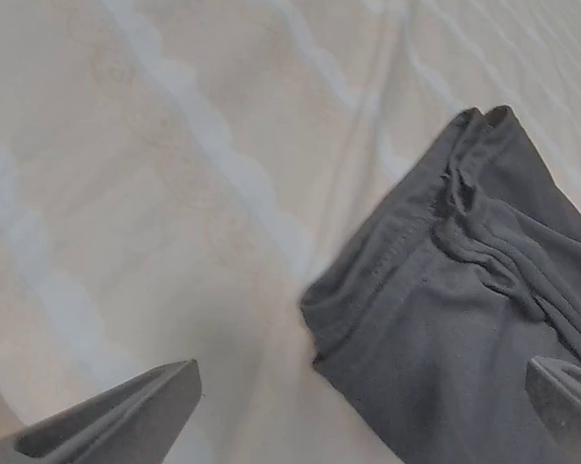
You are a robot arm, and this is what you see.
The spot at <435, 78> lies at roughly 20.6cm from the camera.
The depth at the spot at <227, 411> is 11.4cm.
From where the picture was taken, the spot at <538, 75> is about 27.5cm away.
The spot at <151, 53> appears at a camera distance of 14.2cm.
Between the spot at <459, 219> and the spot at <89, 120>, the one more in the foreground is the spot at <89, 120>.
The camera's distance to the spot at <88, 298> comes out to 11.0cm.
